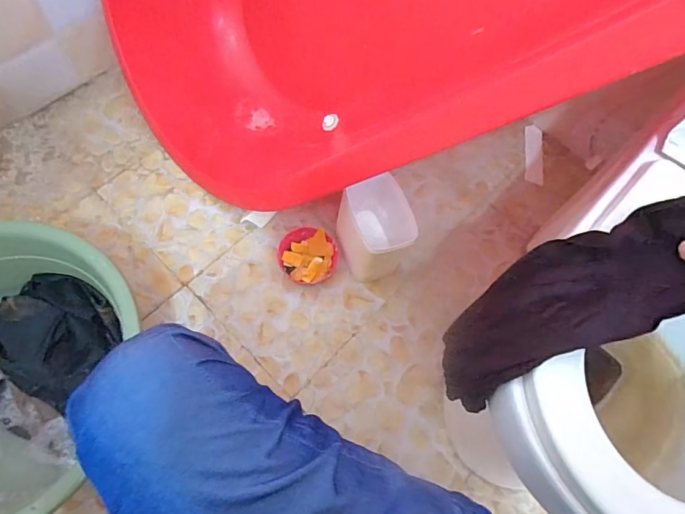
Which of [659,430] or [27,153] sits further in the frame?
[27,153]

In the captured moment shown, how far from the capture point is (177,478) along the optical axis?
274mm

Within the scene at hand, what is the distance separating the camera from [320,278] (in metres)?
0.856

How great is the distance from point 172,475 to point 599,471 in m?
0.358

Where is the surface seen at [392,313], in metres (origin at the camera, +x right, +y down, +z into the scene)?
(0.096, 0.111, 0.863)

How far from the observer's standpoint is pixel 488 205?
0.969m

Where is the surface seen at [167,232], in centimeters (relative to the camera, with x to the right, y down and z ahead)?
(-36.6, -5.2, 87.5)

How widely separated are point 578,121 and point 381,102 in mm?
474

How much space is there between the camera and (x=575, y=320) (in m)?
0.423

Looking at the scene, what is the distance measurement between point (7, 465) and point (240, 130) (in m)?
0.765

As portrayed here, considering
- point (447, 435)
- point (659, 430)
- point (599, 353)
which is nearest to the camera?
point (659, 430)

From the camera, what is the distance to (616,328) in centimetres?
42.4

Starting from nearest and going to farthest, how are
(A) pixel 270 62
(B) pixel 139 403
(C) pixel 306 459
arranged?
(B) pixel 139 403, (C) pixel 306 459, (A) pixel 270 62

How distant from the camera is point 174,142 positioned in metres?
0.938

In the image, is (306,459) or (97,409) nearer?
(97,409)

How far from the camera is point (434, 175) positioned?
3.214 ft

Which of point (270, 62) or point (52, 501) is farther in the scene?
point (270, 62)

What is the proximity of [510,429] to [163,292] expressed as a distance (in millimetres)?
639

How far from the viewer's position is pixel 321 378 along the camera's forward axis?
2.586ft

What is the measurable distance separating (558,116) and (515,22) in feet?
1.415

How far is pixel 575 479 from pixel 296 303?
1.789 feet

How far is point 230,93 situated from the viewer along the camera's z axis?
3.273 ft

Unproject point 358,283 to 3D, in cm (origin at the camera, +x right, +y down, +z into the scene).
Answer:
(2.9, 5.3, 87.2)
